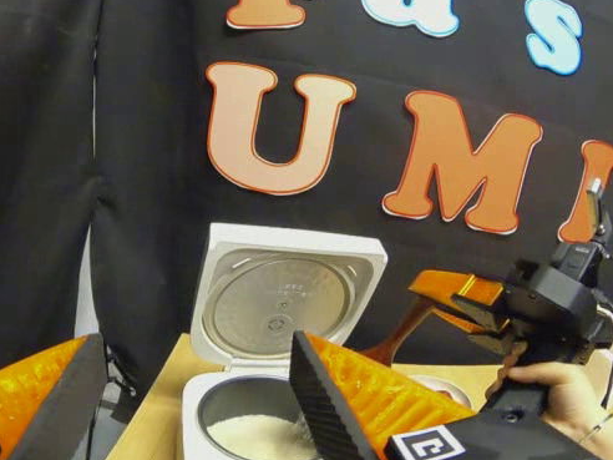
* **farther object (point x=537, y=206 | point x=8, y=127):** Point x=537, y=206
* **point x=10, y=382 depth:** 0.093 m
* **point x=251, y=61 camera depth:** 0.810 m
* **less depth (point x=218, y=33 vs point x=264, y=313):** Point x=264, y=313
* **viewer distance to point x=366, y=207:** 0.896 m
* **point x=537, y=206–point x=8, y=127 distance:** 1.160 m
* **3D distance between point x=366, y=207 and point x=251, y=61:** 0.452 m
